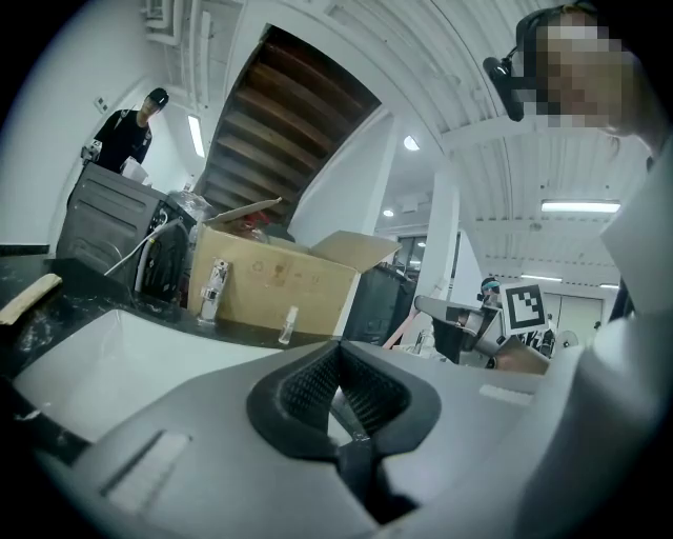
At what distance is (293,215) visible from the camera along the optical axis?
2298 millimetres

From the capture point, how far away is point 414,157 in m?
2.641

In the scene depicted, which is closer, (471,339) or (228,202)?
(471,339)

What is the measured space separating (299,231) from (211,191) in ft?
4.120

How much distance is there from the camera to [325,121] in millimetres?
1216

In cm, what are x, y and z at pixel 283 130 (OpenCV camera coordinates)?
(-54.8, -138.4, 125.4)

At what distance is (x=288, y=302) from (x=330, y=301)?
0.153 m

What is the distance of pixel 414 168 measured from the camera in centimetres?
292.4

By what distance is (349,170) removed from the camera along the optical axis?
4.412ft

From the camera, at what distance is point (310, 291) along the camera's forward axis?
1.672ft

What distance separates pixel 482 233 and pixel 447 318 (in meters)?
3.473

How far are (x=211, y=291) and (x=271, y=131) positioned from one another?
1.799 metres

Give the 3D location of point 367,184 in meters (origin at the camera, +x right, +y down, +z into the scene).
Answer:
(0.209, -0.585, 1.038)

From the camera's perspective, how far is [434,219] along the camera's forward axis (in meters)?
1.418

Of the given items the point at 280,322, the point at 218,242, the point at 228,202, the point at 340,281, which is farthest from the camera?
the point at 228,202

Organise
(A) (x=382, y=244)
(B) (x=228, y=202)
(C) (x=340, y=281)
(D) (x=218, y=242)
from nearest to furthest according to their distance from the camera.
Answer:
(D) (x=218, y=242) → (C) (x=340, y=281) → (A) (x=382, y=244) → (B) (x=228, y=202)

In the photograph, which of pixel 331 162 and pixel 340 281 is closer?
pixel 340 281

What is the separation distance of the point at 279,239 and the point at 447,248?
1.372 metres

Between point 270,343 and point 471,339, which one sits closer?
point 471,339

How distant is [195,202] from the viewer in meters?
1.002

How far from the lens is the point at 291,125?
1.192 metres

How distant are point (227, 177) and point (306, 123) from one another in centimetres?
111.8

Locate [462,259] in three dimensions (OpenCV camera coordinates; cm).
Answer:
(430.7, -27.6, 468.5)
